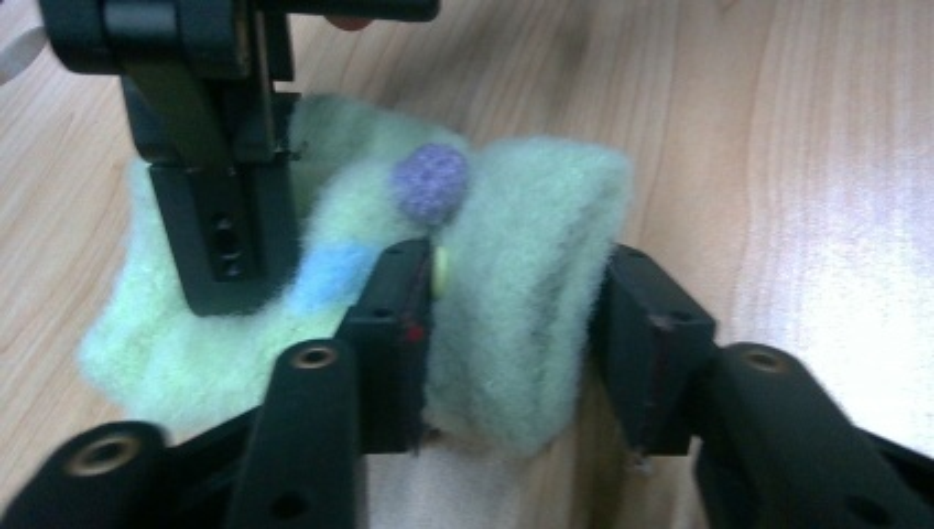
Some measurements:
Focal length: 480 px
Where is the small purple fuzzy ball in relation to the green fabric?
The purple ball is on the green fabric.
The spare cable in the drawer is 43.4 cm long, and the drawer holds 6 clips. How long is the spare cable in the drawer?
The spare cable is 43.4 cm long.
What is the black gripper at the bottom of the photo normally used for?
Grasping and holding objects
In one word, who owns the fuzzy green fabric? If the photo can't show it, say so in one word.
Unknown
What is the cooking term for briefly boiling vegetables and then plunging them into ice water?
Blanching
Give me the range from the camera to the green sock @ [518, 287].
About 83 millimeters.
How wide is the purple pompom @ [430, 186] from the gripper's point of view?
It's about 17 millimeters across.
